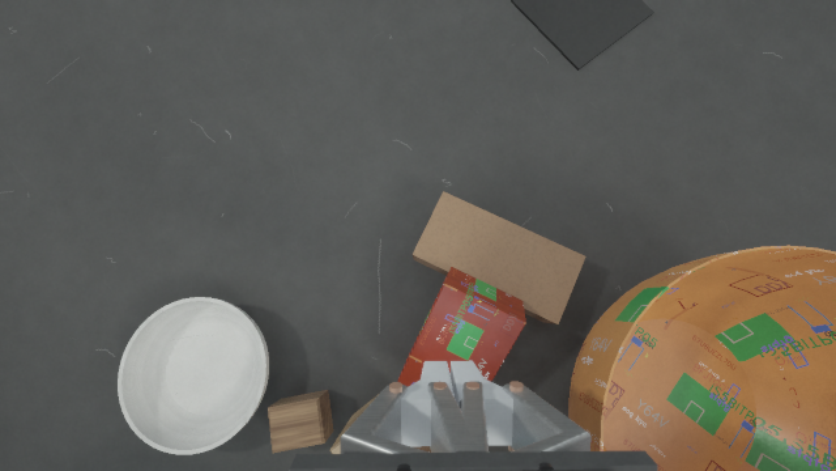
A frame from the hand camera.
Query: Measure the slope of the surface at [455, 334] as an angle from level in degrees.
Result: 26
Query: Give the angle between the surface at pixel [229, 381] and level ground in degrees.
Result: 0
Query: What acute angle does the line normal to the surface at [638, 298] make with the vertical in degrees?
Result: 87
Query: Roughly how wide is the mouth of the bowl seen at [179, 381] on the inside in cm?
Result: 8.8
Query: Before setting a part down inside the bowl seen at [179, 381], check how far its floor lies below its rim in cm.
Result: 1.9
